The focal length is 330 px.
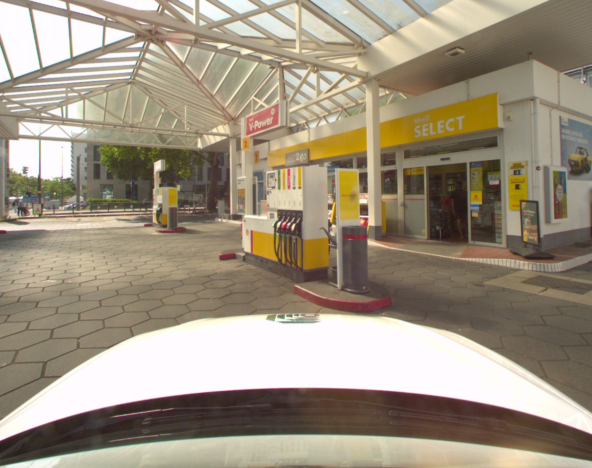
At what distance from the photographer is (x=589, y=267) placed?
21.8 ft

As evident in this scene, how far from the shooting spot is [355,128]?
11.3 meters

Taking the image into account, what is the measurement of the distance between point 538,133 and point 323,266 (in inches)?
232

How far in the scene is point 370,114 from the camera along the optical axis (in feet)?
31.7

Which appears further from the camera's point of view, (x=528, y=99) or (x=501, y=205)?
(x=501, y=205)

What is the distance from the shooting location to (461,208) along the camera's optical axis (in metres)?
9.78

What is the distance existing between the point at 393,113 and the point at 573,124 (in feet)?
15.2

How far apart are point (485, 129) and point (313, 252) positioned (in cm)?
546

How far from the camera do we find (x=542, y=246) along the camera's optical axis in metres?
7.40

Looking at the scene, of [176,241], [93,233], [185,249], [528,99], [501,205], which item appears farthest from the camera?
[93,233]

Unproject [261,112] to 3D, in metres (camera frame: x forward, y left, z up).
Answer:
(6.74, 0.75, 2.58)

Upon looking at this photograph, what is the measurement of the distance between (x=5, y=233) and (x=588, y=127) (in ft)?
71.2

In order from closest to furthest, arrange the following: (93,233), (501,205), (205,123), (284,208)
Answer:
(284,208) → (501,205) → (93,233) → (205,123)

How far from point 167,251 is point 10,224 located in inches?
694

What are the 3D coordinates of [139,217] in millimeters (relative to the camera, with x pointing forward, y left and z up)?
(26229, 12699, 1381)

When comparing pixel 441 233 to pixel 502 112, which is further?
pixel 441 233

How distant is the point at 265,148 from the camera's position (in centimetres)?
1689

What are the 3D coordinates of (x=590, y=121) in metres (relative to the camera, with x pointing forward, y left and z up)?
(9.38, -8.61, 3.24)

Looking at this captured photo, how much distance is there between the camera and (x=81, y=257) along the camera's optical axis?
326 inches

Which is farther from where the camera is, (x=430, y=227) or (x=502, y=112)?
(x=430, y=227)

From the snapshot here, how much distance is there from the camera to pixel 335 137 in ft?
39.5

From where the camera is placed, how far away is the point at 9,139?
17568mm

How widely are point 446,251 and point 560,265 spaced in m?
2.32
